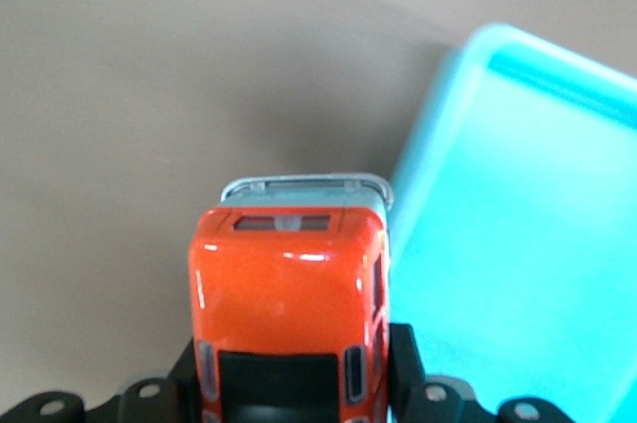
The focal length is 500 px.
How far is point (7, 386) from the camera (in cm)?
38.3
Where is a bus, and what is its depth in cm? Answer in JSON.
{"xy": [290, 255], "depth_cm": 10.7}
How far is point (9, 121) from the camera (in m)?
0.328
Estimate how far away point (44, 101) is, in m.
0.324
